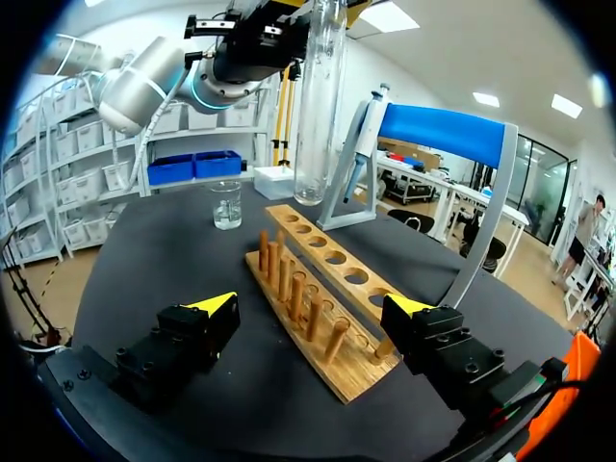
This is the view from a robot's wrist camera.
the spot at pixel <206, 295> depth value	22.5 centimeters.
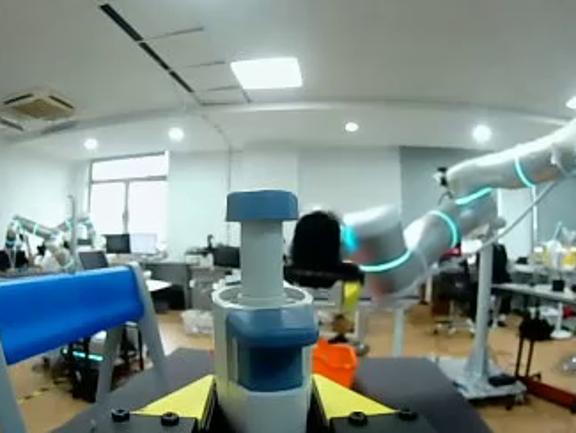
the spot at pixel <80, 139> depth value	480.0 centimeters.
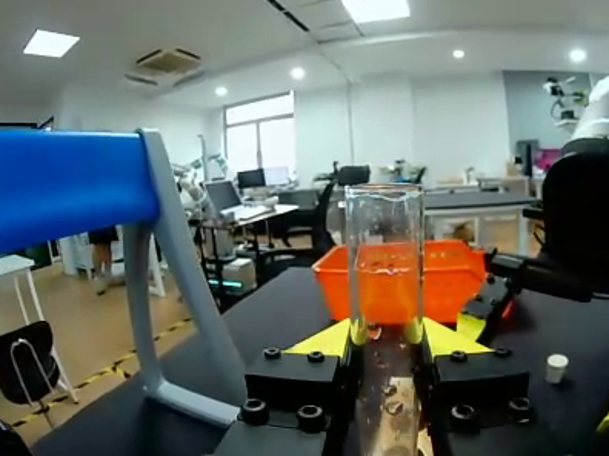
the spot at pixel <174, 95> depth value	494.6 centimeters.
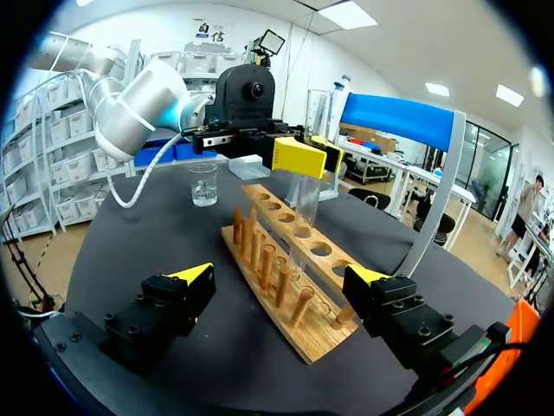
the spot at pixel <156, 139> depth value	173.2 centimeters.
